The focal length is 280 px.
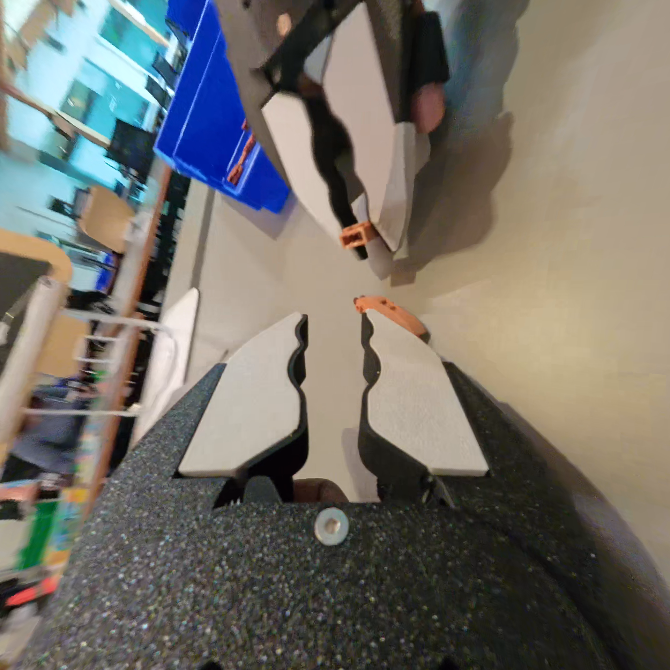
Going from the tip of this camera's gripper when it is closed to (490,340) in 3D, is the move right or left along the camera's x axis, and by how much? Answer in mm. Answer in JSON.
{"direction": "right", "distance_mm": 70}

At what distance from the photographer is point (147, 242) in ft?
5.206

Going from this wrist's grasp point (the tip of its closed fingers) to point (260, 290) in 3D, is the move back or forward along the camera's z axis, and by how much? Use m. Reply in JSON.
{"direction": "forward", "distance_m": 0.149}

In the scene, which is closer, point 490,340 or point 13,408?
point 490,340

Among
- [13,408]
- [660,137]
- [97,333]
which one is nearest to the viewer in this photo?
[660,137]

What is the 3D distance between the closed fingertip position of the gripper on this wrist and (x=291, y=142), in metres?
0.094

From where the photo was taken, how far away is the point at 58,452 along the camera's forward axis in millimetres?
1682

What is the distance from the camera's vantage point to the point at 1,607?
3450 millimetres

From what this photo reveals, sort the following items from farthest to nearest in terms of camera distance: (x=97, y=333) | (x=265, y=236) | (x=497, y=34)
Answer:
(x=97, y=333), (x=265, y=236), (x=497, y=34)

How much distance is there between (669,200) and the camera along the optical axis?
0.096 metres

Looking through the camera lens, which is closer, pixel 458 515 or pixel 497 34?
pixel 458 515

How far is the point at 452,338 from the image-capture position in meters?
0.138

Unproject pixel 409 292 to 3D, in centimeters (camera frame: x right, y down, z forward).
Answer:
(4.3, -2.5, 16.2)

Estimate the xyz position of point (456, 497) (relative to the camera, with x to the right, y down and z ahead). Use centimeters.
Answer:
(2.5, 3.3, 5.8)

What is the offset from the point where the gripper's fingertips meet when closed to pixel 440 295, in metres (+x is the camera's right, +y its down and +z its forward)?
(0.056, -0.012, 0.004)

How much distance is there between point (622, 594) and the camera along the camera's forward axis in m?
0.083

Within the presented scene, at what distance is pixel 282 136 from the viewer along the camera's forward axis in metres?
0.147

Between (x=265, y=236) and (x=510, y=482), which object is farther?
(x=265, y=236)

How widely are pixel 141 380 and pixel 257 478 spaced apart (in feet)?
5.818

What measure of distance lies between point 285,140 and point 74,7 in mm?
7899

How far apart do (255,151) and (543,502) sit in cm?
30.1

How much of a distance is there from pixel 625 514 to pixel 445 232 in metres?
0.134

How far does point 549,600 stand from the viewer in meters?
0.041

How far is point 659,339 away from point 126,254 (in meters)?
2.646

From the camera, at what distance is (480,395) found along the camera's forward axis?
0.082m

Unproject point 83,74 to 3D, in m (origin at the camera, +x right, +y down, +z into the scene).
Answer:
(-4.267, -4.414, 4.764)
